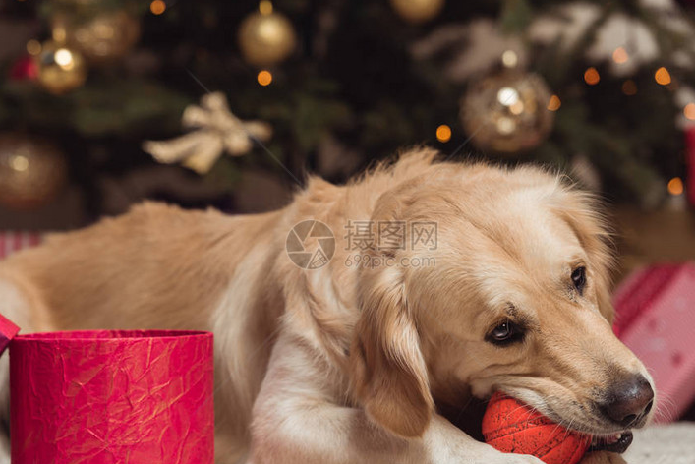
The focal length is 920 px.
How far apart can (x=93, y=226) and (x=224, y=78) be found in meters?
0.98

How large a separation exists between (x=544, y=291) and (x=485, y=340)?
0.36 ft

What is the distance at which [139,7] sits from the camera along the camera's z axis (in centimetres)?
287

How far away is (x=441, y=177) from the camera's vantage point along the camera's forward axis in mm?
1540

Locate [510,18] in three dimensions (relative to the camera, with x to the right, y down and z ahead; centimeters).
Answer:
(47, -62, 267)

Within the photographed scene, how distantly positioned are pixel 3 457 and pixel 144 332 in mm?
617

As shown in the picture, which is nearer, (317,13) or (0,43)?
(317,13)

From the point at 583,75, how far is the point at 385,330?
223 centimetres

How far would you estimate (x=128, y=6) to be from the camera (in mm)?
2847

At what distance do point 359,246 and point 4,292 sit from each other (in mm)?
974

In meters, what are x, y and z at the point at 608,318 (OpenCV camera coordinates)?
(0.45, 0.15, 1.59)

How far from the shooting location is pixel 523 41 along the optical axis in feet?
9.27

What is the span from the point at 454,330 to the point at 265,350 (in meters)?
0.45

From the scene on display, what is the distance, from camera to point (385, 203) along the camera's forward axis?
4.88 ft

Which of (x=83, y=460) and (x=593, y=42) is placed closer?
(x=83, y=460)

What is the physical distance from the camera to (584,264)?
1.40m

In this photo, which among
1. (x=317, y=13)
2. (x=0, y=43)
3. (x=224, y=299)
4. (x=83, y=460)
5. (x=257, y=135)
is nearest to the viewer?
(x=83, y=460)

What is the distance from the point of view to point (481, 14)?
3135 mm

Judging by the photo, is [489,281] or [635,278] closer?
[489,281]

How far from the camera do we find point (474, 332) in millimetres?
1336

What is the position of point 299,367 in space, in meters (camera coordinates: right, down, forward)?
(-0.08, 0.22, 1.48)

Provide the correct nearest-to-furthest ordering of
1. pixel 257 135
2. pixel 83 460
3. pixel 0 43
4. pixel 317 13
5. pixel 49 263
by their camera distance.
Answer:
pixel 83 460 < pixel 49 263 < pixel 257 135 < pixel 317 13 < pixel 0 43

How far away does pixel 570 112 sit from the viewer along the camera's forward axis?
3084 millimetres
